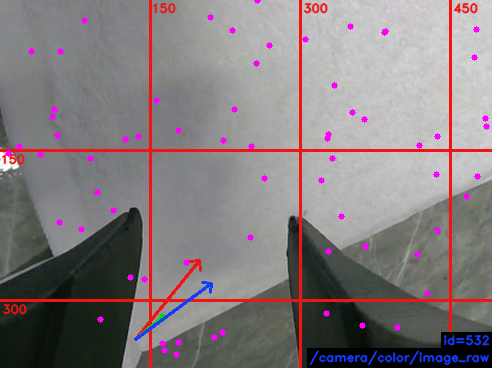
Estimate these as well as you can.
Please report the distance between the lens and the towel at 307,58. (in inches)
8.9
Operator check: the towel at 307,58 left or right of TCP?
right
